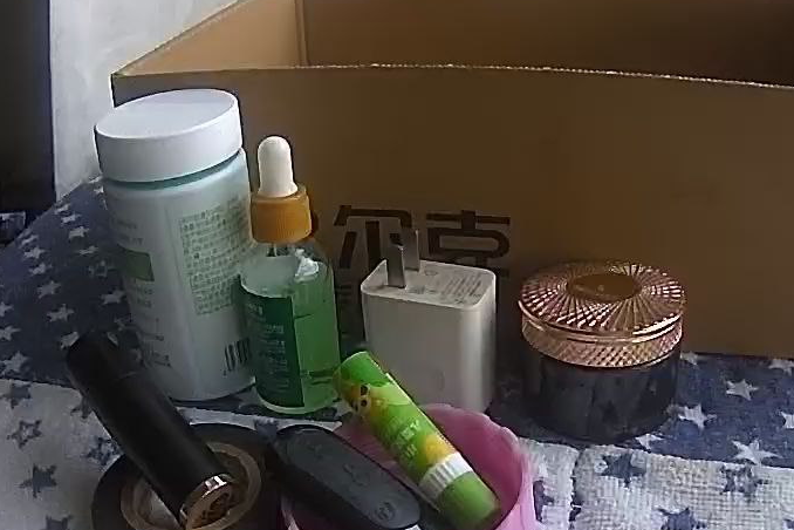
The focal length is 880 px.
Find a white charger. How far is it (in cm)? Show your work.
Pixel: (431, 328)
Endpoints: (363, 317), (496, 320)
Span in the image = √((496 − 363)² + (320 − 317)²) = 133 px
Real span ≈ 4.4 cm
Distance = focal length × real span ÷ span in the image = 880 × 4.4 ÷ 133 = 29.1 cm
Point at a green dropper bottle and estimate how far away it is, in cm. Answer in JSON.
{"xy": [285, 300], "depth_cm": 27.9}
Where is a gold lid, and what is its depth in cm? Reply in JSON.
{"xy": [602, 345], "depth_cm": 27.2}
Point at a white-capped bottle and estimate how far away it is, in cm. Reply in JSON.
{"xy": [173, 246], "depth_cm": 27.1}
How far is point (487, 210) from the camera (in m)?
0.309
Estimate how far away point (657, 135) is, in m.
0.290
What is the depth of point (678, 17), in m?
0.457
